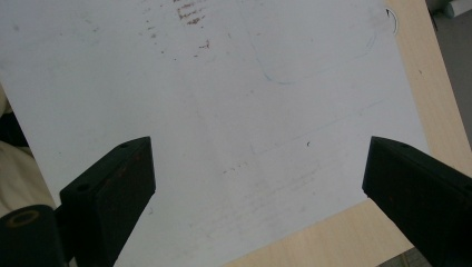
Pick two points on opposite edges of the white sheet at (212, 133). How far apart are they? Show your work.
True size ≈ 62.8 cm
Endpoints: (26, 133), (464, 133)
Size in pixels = 464 - 26 = 438 px
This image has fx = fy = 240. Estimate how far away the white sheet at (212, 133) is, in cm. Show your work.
Distance = focal length · true size / size in pixels = 240 · 62.8 / 438 = 34.4 cm
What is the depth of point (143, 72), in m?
0.304
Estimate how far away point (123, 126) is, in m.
0.303
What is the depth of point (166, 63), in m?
0.308
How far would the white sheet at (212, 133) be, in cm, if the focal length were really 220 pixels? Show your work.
Distance = focal length · true size / size in pixels = 220 · 62.8 / 438 = 31.5 cm
